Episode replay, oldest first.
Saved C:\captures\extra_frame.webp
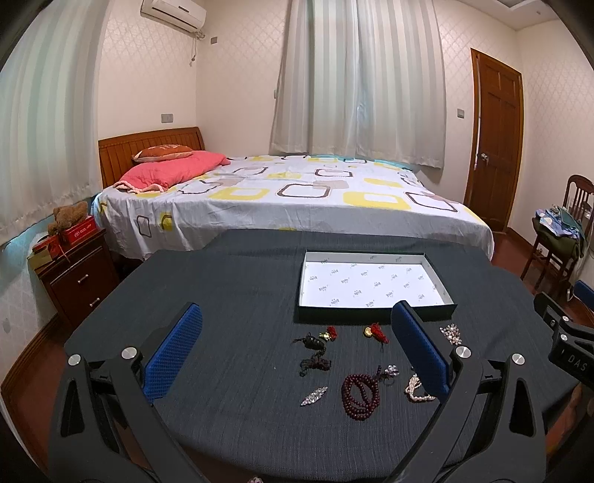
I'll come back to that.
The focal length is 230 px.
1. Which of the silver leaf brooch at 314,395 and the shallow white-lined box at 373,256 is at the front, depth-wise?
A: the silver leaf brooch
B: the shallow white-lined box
A
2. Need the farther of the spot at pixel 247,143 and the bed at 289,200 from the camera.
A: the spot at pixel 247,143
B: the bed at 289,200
A
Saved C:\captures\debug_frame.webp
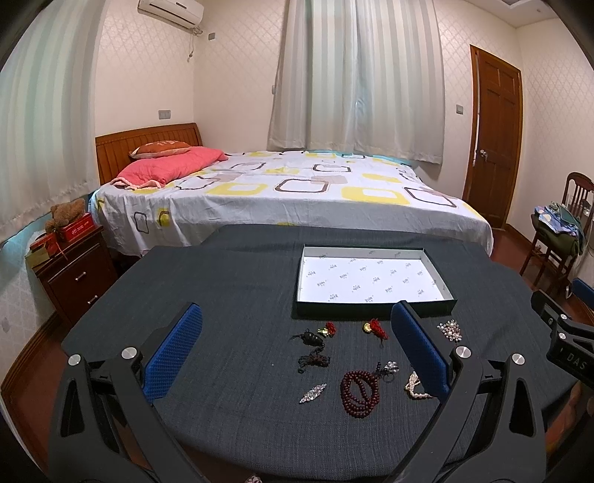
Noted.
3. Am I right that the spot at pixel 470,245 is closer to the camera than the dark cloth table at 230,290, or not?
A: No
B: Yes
A
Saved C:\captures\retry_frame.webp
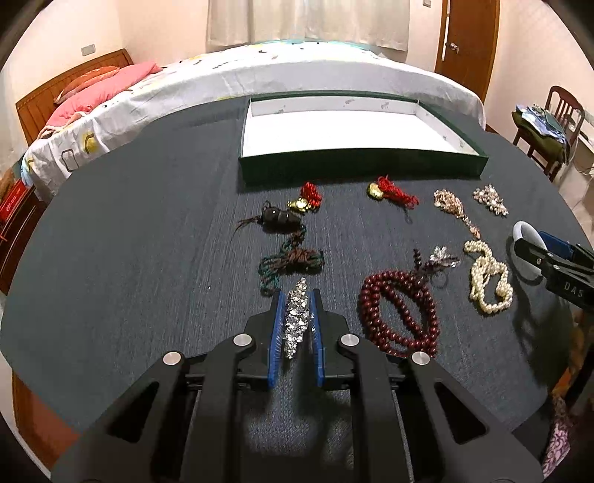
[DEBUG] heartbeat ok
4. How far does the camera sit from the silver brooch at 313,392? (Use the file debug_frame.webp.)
1 foot
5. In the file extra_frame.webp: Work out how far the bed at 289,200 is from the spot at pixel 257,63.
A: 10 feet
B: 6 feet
B
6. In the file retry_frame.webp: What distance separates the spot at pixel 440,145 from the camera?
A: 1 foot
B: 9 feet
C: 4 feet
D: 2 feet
A
